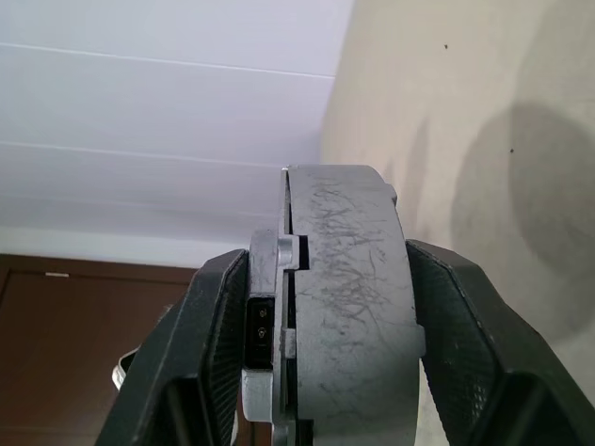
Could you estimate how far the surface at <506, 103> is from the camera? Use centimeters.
Around 16 centimeters
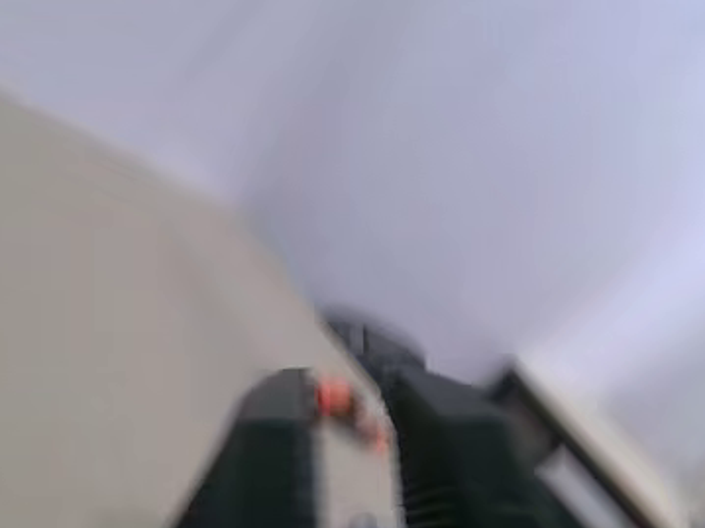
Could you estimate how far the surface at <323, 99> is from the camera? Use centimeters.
Around 83 centimeters
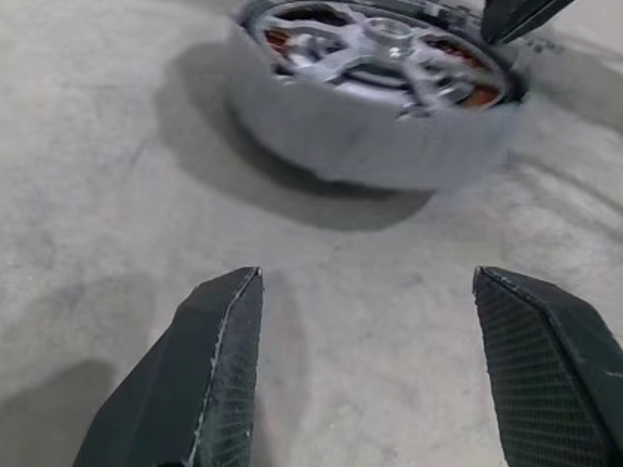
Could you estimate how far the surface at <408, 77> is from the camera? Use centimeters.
Around 18 centimeters
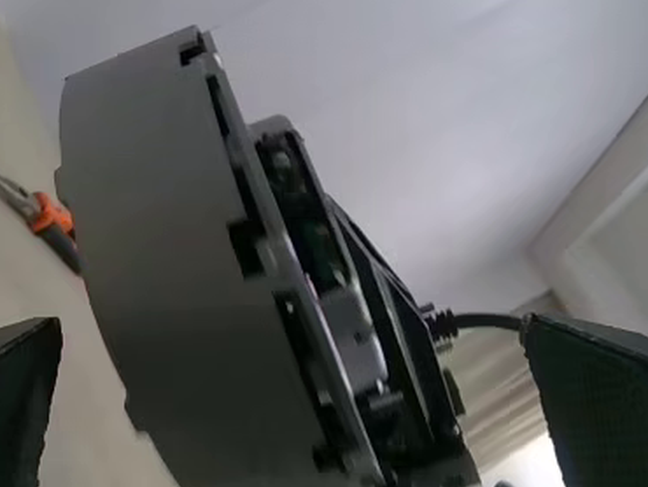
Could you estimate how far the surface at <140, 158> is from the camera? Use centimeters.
Around 10 centimeters
